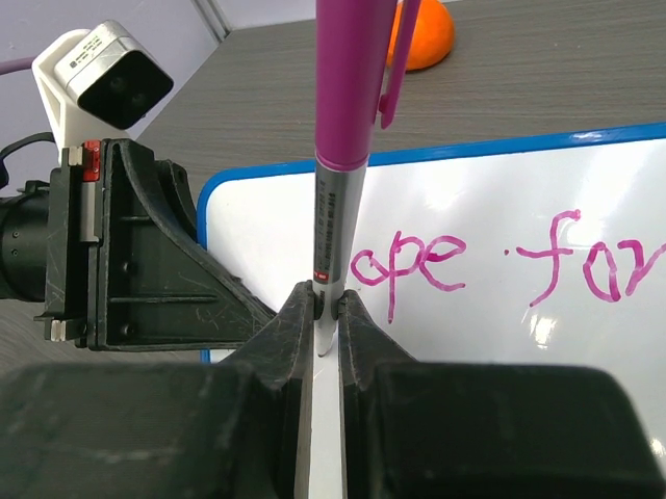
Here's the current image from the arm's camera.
**Question:** Camera-wise, the spot at (144, 479) or the spot at (258, 216), which is closer?
**Answer:** I'd say the spot at (144, 479).

**Question:** In this picture, how far from the camera is the spot at (170, 359)? (Unit: cm)
**Answer:** Close to 33.9 cm.

**Question:** What depth would a depth sensor at the camera report for the spot at (279, 120)? (Unit: cm)
**Answer:** It's about 48.6 cm away.

**Question:** ok so the spot at (389, 137) and the spot at (103, 308), which one is further away from the camera in this shot
**Answer:** Looks like the spot at (389, 137).

**Question:** What's the range from the camera to the spot at (131, 37)? (Unit: cm)
**Answer:** Looks like 20.0 cm.

**Question:** The spot at (131, 37) to the spot at (389, 137), how far? (Unit: cm)
**Answer:** About 25.2 cm.

**Question:** Distance of the spot at (144, 479) relative to the spot at (258, 216)? (Unit: cm)
**Answer:** Somewhere around 16.9 cm.

**Question:** How far apart, point to point, are the spot at (279, 120) and the spot at (103, 308)? (Unit: cm)
**Answer:** Somewhere around 35.8 cm.

